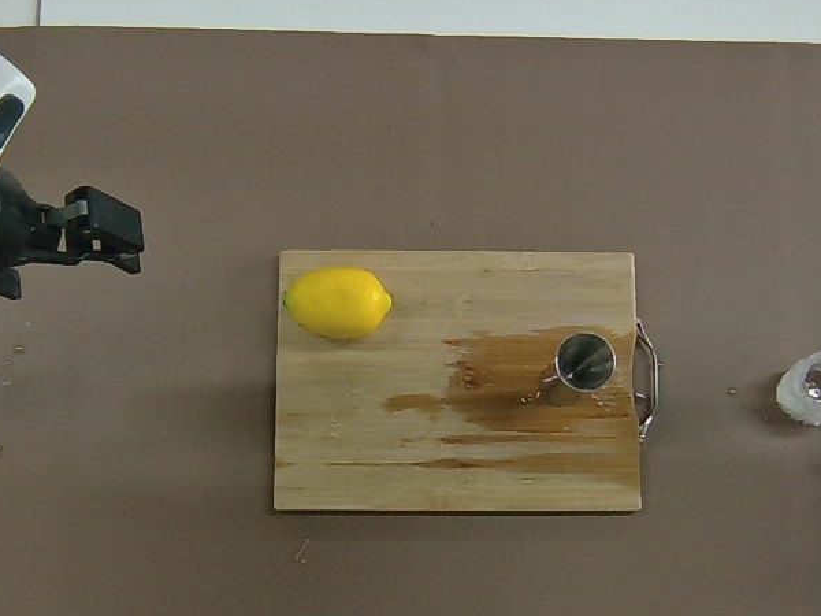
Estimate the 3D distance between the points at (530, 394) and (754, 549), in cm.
25.1
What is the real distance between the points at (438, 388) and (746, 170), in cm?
37.7
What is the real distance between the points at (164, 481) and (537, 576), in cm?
35.3
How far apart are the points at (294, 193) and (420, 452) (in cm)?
27.8
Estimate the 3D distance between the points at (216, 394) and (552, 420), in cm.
31.5
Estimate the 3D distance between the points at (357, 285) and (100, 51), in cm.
37.2
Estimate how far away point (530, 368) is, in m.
0.865
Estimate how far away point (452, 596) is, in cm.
85.7
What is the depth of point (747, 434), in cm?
88.4
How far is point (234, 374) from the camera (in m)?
0.886
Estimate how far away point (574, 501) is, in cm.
85.3
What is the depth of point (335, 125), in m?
0.922
